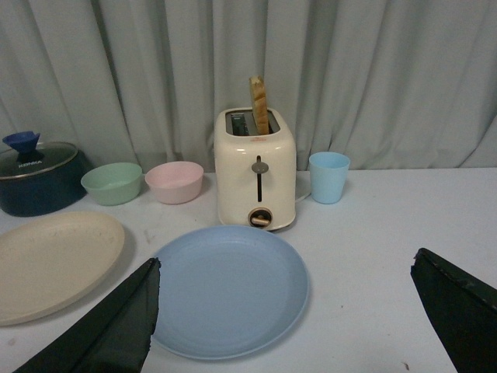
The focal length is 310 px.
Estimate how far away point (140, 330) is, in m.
0.08
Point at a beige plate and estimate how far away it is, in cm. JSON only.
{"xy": [56, 256], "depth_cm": 48.7}
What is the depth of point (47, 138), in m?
0.67
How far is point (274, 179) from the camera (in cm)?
47.3
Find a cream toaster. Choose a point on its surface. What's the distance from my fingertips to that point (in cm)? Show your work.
Where the fingertips would meet: at (273, 259), depth ≈ 10.0 cm
Cream toaster: at (256, 165), depth ≈ 44.5 cm
Forward = object depth - fingertip depth = 44.5 - 10.0 = 34.5 cm
Right of the fingertips ≈ 0.3 cm
Down from the fingertips ≈ -5.9 cm
Straight-line distance = √(forward² + right² + down²) = √(34.5² + 0.3² + (-5.9)²) = 35.0 cm
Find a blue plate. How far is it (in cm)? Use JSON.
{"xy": [234, 293], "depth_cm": 41.2}
